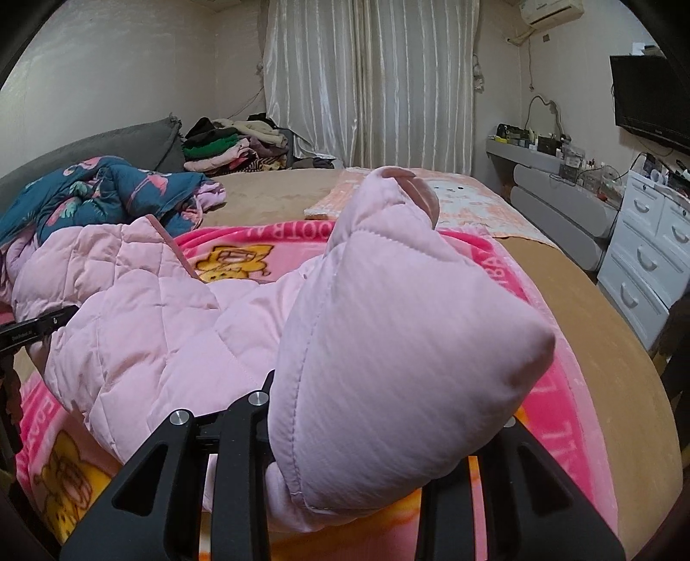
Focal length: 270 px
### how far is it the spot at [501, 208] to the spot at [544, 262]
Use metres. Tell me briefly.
The real-world distance between the spot at [501, 208] and the spot at [544, 262] is approximately 0.42 m.

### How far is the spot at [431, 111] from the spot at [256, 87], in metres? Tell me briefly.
The Euclidean distance from the spot at [431, 111] to the spot at [256, 87] measures 1.78 m.

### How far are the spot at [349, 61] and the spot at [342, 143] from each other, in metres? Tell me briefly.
Straight-line distance, the spot at [349, 61] to the spot at [342, 143]: 0.86 m.

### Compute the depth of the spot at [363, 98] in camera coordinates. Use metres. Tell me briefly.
Measured from the camera, the spot at [363, 98] is 2.01 m away.

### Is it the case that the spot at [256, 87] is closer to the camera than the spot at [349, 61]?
No

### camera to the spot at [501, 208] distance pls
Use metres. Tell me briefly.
The depth of the spot at [501, 208] is 0.82 m.

